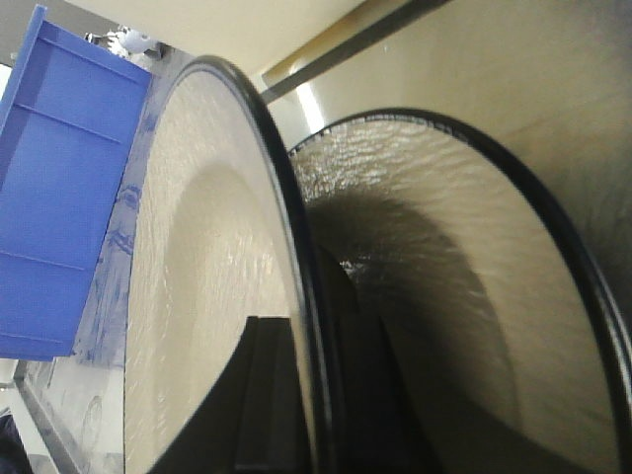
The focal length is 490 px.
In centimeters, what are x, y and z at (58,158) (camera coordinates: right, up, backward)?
(-35.6, 8.9, -69.1)

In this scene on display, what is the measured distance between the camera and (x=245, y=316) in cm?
17.8

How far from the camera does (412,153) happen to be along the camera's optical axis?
0.17 m

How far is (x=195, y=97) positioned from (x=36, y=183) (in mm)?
613

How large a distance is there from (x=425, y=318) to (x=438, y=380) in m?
0.09

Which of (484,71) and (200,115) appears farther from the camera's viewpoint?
(484,71)

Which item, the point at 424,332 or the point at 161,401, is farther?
the point at 161,401

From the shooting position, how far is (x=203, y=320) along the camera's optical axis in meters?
0.21

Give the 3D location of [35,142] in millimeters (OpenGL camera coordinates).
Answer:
(-382, 108, -678)

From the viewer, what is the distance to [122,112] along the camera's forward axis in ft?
2.46

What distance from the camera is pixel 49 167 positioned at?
68.3cm

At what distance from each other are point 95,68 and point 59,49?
50 mm

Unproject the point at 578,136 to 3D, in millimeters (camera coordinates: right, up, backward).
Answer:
(87, 28, -163)

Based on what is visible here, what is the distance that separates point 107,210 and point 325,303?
712 millimetres

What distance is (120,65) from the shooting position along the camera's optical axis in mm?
752

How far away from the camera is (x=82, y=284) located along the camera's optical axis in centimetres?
69.2

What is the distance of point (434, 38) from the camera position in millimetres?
232

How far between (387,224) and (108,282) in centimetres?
55.6

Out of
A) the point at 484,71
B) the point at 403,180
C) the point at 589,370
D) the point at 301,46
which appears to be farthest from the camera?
the point at 301,46

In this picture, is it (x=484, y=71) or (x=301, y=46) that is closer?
(x=484, y=71)

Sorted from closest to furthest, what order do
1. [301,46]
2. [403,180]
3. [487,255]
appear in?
[487,255], [403,180], [301,46]

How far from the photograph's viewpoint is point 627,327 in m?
0.12

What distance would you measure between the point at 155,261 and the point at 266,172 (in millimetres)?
150
